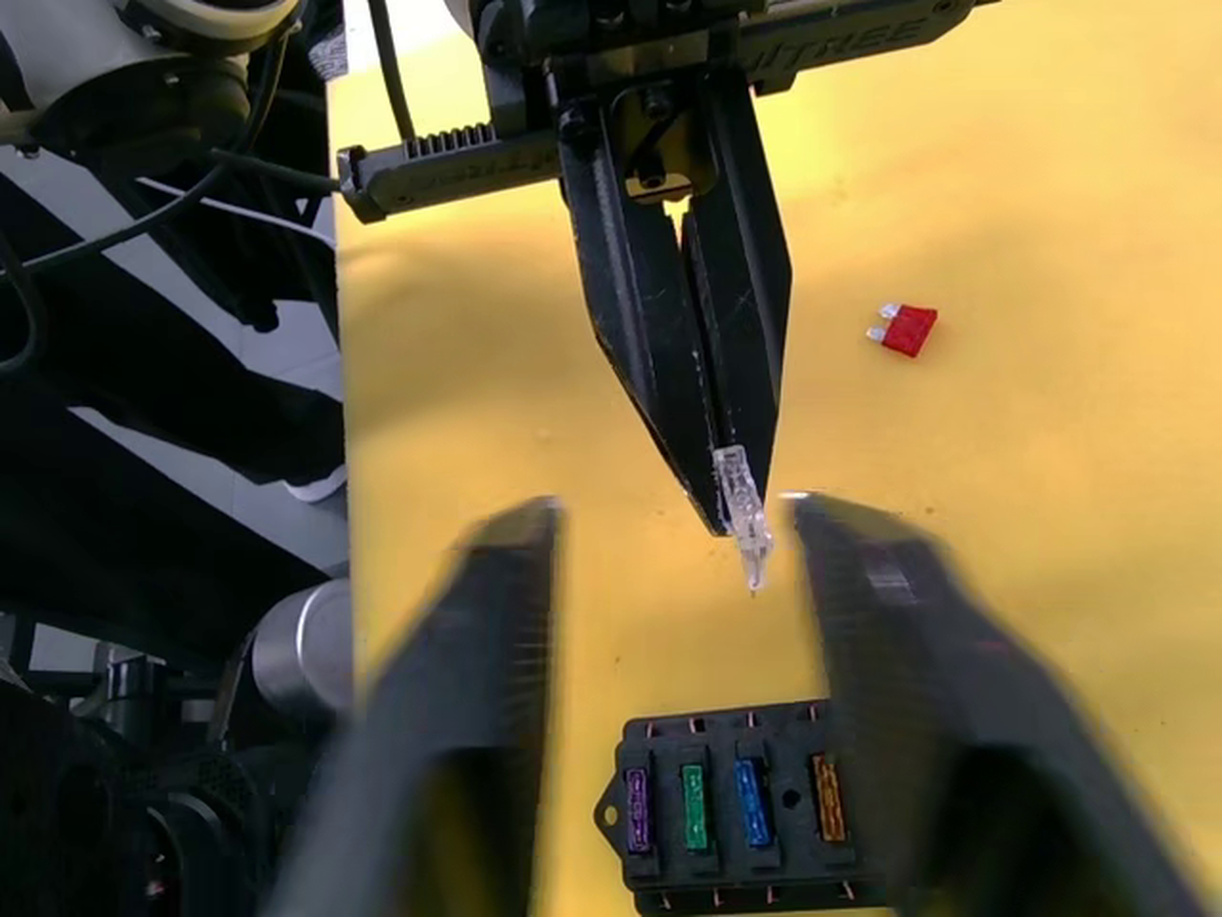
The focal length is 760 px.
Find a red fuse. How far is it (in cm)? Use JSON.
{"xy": [909, 329], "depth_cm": 24.7}
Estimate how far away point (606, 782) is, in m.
0.22
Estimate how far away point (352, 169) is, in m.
0.14
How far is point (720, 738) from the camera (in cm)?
19.8
